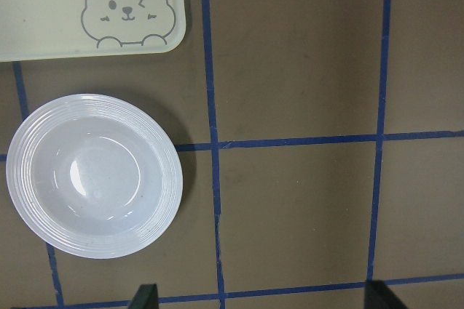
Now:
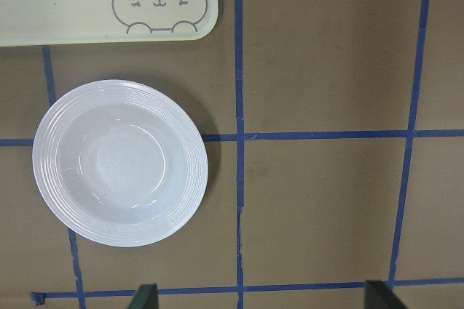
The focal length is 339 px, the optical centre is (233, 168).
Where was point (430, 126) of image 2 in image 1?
[398, 130]
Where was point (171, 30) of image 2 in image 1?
[141, 43]
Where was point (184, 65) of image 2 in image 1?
[155, 77]
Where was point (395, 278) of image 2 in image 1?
[373, 279]
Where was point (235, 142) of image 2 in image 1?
[210, 151]
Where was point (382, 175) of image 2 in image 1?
[354, 178]
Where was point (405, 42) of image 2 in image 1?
[370, 49]
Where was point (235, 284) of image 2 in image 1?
[216, 291]
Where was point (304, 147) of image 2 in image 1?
[277, 154]
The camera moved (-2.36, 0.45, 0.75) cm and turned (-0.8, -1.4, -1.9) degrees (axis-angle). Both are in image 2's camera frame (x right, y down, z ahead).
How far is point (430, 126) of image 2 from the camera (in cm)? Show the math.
Match in image 1: (398, 130)
Lens distortion: small
Corrected for the turn = (398, 130) rotated by (0.8, 1.4, 1.9) degrees = (410, 130)
Parallax in x = 410 − 430 = -20 px
Pixels from centre = 410 − 233 = 177 px
Depth = (focal length × move right − pixels from centre × move ahead) / parallax = (339 × (-2.36) − 177 × 0.75) / (-20) = (-800.04 − 132.75) / (-20) = -932.79 / (-20) = 46.6 cm
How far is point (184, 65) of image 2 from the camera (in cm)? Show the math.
Match in image 1: (155, 77)
Lens distortion: small
Corrected for the turn = (155, 77) rotated by (0.8, 1.4, 1.9) degrees = (167, 70)
Parallax in x = 167 − 184 = -17 px
Pixels from centre = 167 − 233 = -66 px
Depth = (focal length × move right − pixels from centre × move ahead) / parallax = (339 × (-2.36) − (-66) × 0.75) / (-17) = (-800.04 − (-49.5)) / (-17) = -750.54 / (-17) = 44.1 cm
